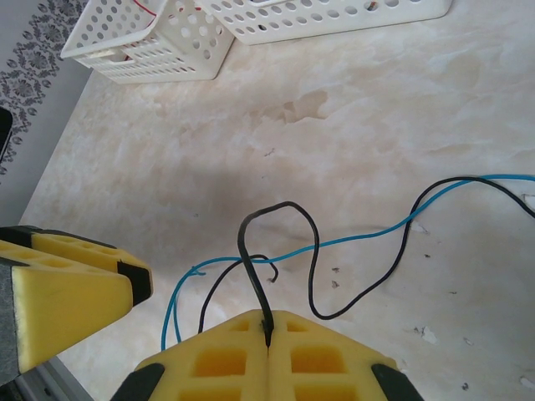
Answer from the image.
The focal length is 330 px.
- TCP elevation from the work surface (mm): 99
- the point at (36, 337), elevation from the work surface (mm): 129
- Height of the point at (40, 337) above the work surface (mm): 128
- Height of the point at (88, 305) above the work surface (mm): 117
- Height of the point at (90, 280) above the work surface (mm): 119
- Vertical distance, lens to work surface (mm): 181
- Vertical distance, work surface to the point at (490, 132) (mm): 0
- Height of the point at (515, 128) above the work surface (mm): 0
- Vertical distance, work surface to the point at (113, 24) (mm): 45
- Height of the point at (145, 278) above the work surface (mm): 84
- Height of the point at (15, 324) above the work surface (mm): 135
